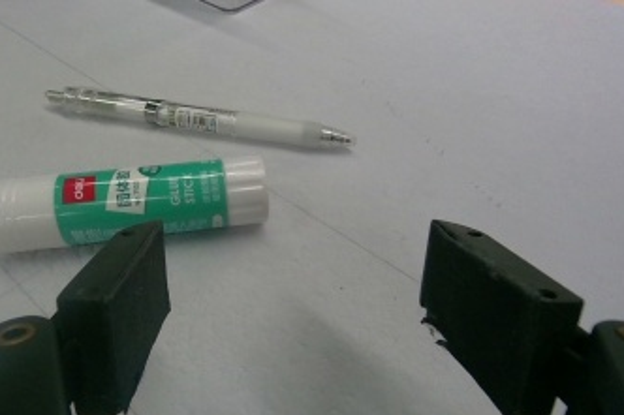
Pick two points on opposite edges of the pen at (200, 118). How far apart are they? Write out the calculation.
Real size ≈ 14.9 cm
Edge pixels: (47, 96), (354, 141)
Size in the image = √((354 - 47)² + (141 - 96)²) = 310 px
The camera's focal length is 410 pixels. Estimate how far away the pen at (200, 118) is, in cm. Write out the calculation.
Depth = focal length × real size / size in the image = 410 × 14.9 / 310 = 19.7 cm
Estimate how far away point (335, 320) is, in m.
0.14
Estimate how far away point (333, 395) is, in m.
0.12
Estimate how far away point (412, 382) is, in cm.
12.3
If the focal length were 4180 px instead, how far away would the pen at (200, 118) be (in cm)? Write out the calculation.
Depth = focal length × real size / size in the image = 4180 × 14.9 / 310 = 200.9 cm
